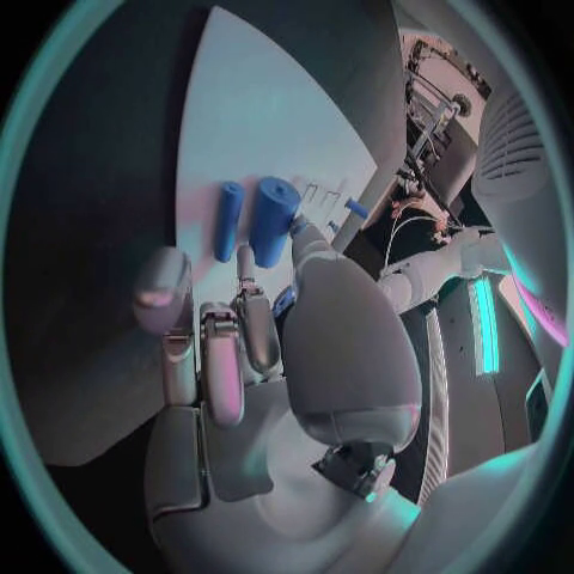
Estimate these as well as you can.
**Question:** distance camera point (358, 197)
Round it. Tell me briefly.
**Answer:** Approximately 34 centimeters.

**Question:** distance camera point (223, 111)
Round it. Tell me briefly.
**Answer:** Approximately 6 centimeters.

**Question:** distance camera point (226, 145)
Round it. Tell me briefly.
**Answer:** Approximately 8 centimeters.

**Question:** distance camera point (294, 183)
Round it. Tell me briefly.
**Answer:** Approximately 15 centimeters.

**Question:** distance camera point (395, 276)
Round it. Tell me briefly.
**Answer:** Approximately 36 centimeters.

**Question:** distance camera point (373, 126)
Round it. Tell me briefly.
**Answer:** Approximately 17 centimeters.

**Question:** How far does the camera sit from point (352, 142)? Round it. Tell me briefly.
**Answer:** 16 centimeters from the camera.

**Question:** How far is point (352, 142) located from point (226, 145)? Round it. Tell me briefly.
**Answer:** 17 centimeters or so.

